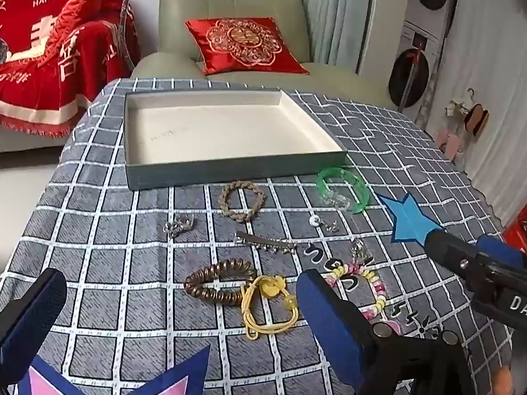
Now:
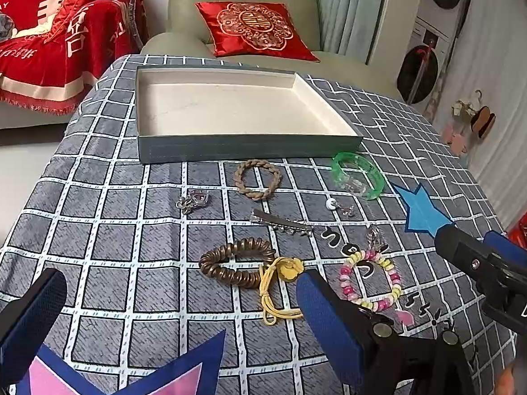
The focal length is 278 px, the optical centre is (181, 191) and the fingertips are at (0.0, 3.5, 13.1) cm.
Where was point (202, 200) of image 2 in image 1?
[188, 224]
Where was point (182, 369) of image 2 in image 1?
[169, 382]
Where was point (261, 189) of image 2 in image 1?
[245, 210]
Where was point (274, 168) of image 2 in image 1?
[258, 188]
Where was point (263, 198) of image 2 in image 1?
[246, 219]
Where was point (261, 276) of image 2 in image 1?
[242, 295]
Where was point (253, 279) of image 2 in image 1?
[235, 298]
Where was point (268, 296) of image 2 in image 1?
[250, 313]
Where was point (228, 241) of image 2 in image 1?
[212, 262]
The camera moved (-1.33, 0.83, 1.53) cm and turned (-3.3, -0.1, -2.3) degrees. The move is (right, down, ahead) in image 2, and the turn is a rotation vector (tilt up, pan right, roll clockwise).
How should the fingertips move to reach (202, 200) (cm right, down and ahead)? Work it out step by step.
Same point in image 1: (188, 224)
Lens distortion: small
With the camera's turn undone = (188, 224) rotated by (3.3, 0.1, 2.3) degrees = (187, 208)
Shift in x = 187 - 202 = -15 px
Pixels from centre = 187 - 181 = 6 px
Depth = (focal length · move right - pixels from centre · move ahead) / shift = (278 · (-1.33) - 6 · 1.53) / (-15) = (-369.74 - 9.18) / (-15) = -378.92 / (-15) = 25.3 cm
Right of the camera = (x - centre x) · depth / focal length = (202 - 181) · 25.3 / 278 = 1.9 cm
Down from the camera = (y - centre y) · depth / focal length = (200 - 191) · 25.3 / 278 = 0.8 cm
From the fingertips = (right, down, depth) - fingertips = (1.9, 0.8, 25.3) - (0.0, 3.5, 13.1) = (1.9, -2.7, 12.2) cm
Is that point where the fingertips would close? no
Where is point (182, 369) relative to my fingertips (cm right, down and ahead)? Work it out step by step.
Same point in image 1: (169, 382)
Lens distortion: too large to triangulate
Depth by eye ≈ 15.3 cm
Right of the camera ≈ 0.1 cm
Down from the camera ≈ 11.6 cm
From the fingertips = (right, down, depth) - fingertips = (0.1, 11.6, 15.3) - (0.0, 3.5, 13.1) = (0.1, 8.1, 2.2) cm
Is that point where the fingertips would close? no
